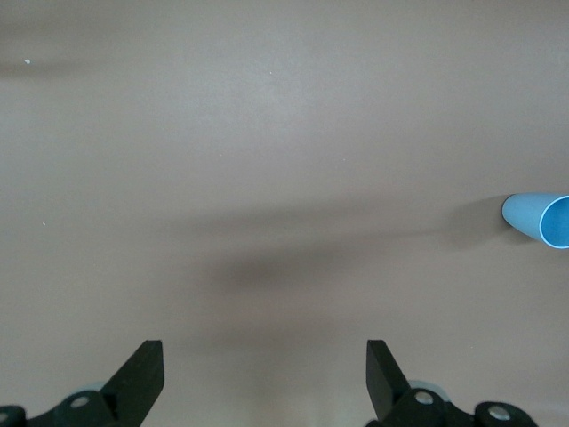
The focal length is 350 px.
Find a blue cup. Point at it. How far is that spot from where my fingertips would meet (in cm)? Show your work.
Where the fingertips would meet: at (265, 347), depth ≈ 16.4 cm
Blue cup: at (538, 213), depth ≈ 49.5 cm
Forward = object depth − fingertip depth = 49.5 − 16.4 = 33.1 cm
Right of the fingertips ≈ 37.5 cm
Down from the fingertips ≈ -6.7 cm
Total distance = √(forward² + right² + down²) = √(33.1² + 37.5² + (-6.7)²) = 50.5 cm
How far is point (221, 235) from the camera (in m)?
0.57
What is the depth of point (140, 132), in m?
0.53
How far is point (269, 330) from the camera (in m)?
0.62
